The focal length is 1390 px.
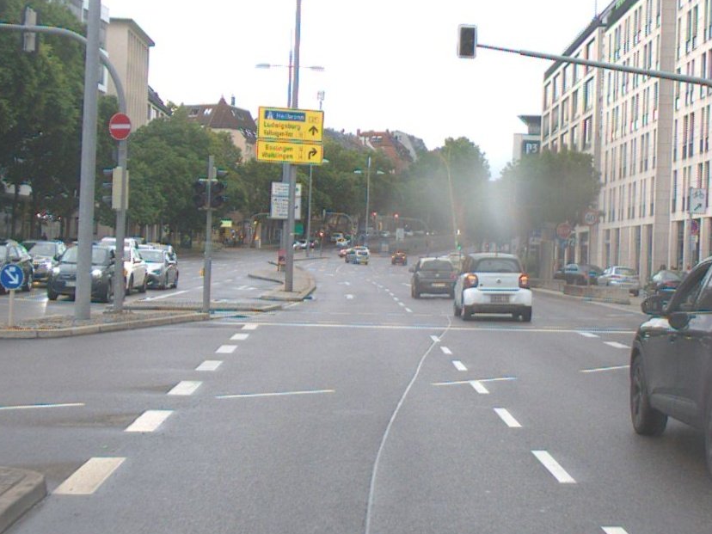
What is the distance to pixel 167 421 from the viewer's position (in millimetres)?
12677

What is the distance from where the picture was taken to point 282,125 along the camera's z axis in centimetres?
5316

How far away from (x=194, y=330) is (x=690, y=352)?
15863 mm

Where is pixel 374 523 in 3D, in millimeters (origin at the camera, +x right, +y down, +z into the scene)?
(111, 1427, 8149)

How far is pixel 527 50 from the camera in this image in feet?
105

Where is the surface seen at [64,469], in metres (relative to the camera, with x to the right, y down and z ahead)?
(-2.11, 1.40, 10.14)

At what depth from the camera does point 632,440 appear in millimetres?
11724

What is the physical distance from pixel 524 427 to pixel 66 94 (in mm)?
52263

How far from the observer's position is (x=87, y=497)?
8.97 m

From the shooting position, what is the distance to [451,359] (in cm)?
2012

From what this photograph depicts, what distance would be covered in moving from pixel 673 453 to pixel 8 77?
177ft

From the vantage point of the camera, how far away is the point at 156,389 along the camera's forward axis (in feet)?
51.0

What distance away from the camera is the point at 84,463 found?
1016cm

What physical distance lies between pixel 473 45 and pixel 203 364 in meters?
15.4

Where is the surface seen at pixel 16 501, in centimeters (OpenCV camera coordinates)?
(-196, 129, 810)

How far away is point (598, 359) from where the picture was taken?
66.3ft
